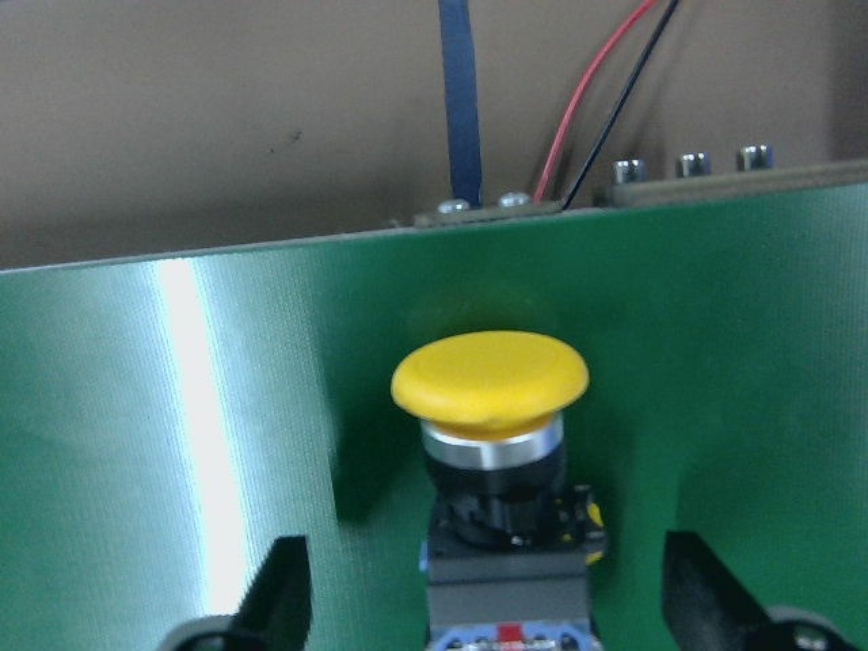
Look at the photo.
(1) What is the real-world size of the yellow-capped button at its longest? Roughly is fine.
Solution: 4 centimetres
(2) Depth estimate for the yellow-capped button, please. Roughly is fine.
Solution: 12 centimetres
